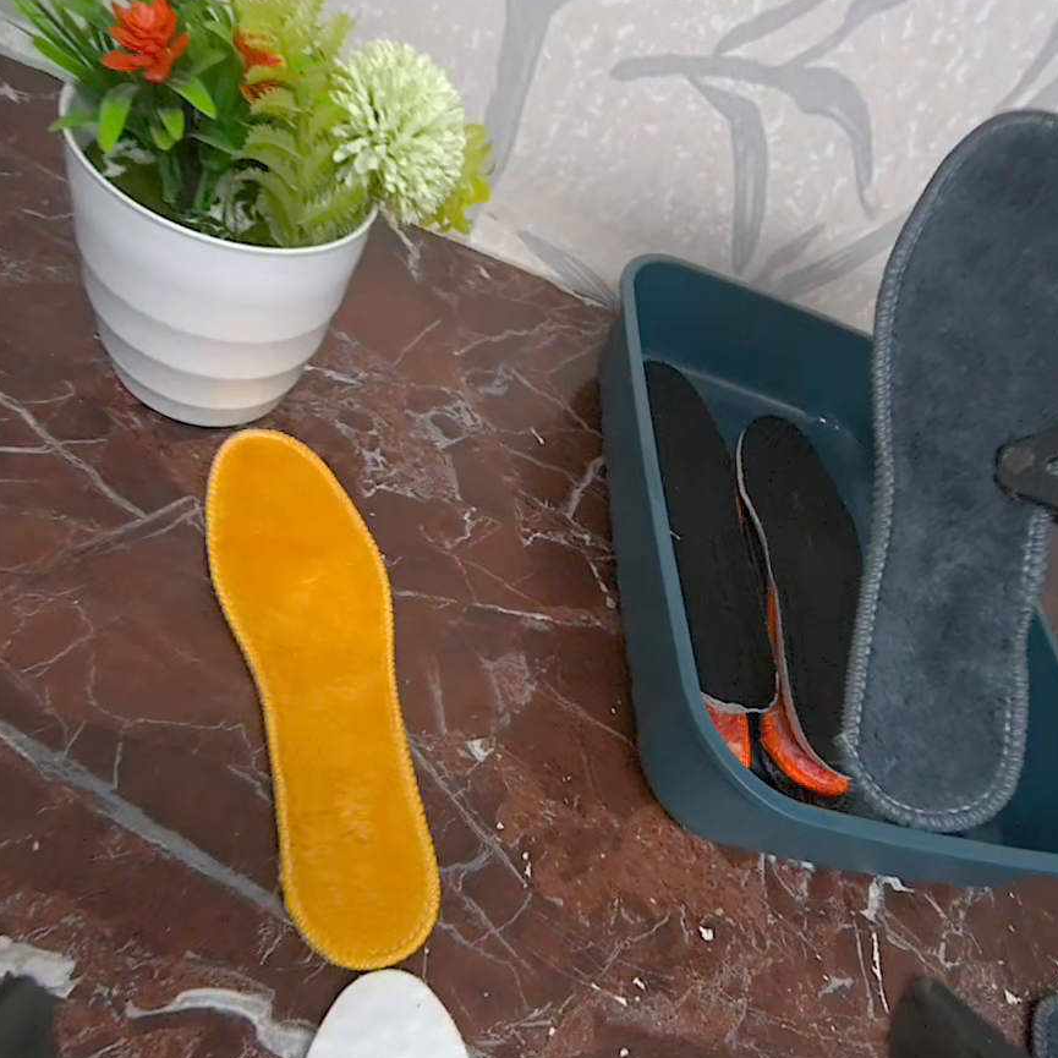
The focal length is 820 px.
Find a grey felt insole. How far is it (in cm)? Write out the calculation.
Position in the image: (1002, 277)
Endpoints: (884, 817), (1047, 112)
Span in the image = √((1047 - 884)² + (817 - 112)²) = 724 px
Real span ≈ 24.5 cm
Distance from the camera = focal length × real span / span in the image = 820 × 24.5 / 724 = 27.7 cm
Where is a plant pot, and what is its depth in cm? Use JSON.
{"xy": [210, 312], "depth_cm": 33.4}
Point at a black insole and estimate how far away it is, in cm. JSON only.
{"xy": [700, 481], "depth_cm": 47.4}
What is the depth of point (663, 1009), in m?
0.331
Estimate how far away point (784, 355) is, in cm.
56.7
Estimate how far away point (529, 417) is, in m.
0.503
